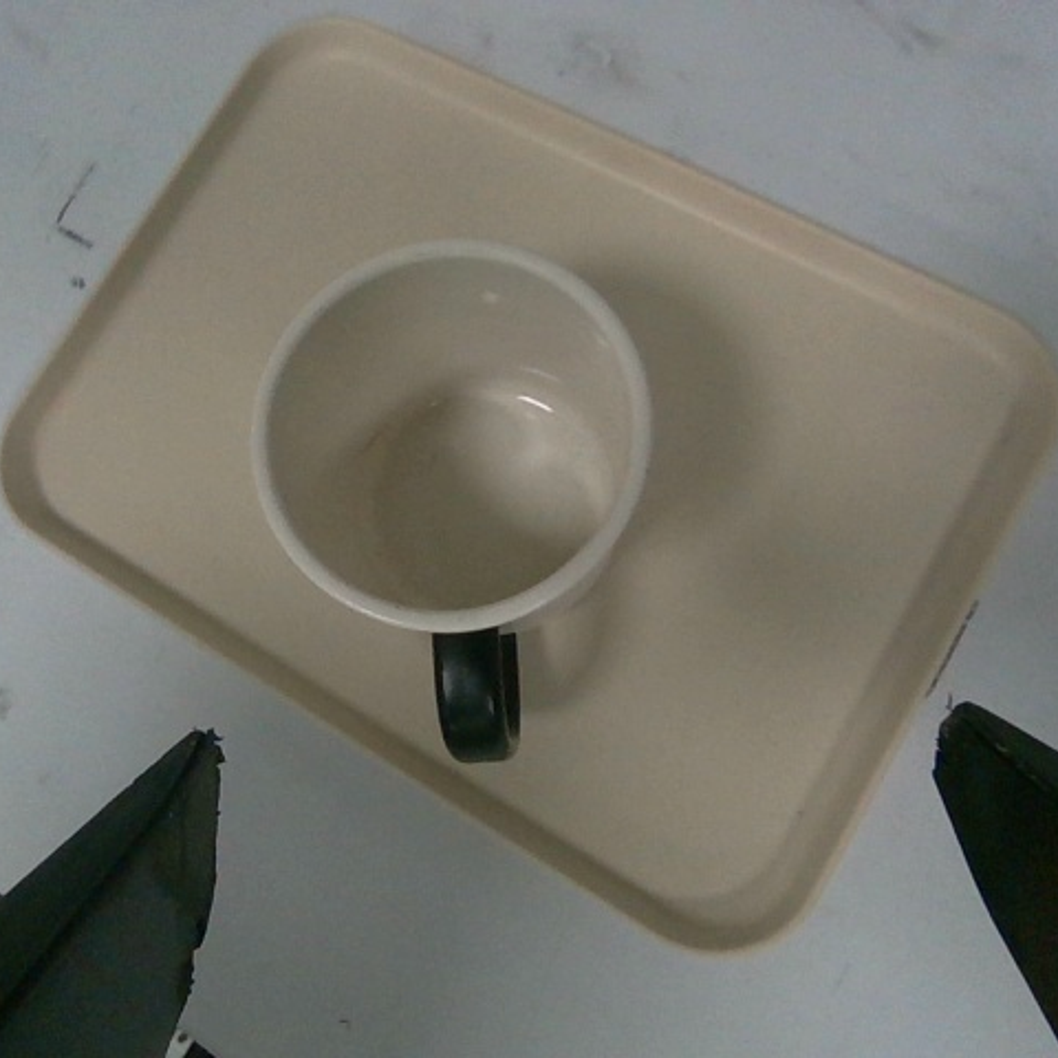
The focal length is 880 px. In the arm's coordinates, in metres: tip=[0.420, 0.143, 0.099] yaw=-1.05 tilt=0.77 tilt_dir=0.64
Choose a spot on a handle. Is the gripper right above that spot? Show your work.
Handle: pixel (477, 662)
Where the gripper would land: (556, 749)
Error right in the image: about -0.019 m
Error up in the image: about 0.020 m
Image right, in the arm's axes = (cos(yaw), sin(yaw)) = (cos(-1.05), sin(-1.05)) = (0.498, -0.867)
Image up, in the arm's axes = (-sin(yaw), cos(yaw)) = (0.867, 0.498)
Move = error right * image right + error up * image up = -0.019 * (0.498, -0.867) + 0.020 * (0.867, 0.498) = (0.008, 0.026) m
Goal = tip + move = (0.420, 0.143) + (0.008, 0.026) = (0.428, 0.169) m
Length of the move = sqrt(0.008^2 + 0.026^2) = 0.027 m
Lined up (within 0.02 m)? 0.027 >= 0.02, so no
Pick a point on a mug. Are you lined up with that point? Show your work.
Mug: pixel (452, 406)
Where the gripper would land: (556, 749)
Error right in the image: about -0.036 m
Error up in the image: about 0.115 m
Image right, in the arm's axes = (cos(yaw), sin(yaw)) = (cos(-1.05), sin(-1.05)) = (0.498, -0.867)
Image up, in the arm's axes = (-sin(yaw), cos(yaw)) = (0.867, 0.498)
Move = error right * image right + error up * image up = -0.036 * (0.498, -0.867) + 0.115 * (0.867, 0.498) = (0.082, 0.088) m
Goal = tip + move = (0.420, 0.143) + (0.082, 0.088) = (0.502, 0.231) m
Length of the move = sqrt(0.082^2 + 0.088^2) = 0.120 m
Lined up (within 0.02 m)? 0.120 >= 0.02, so no
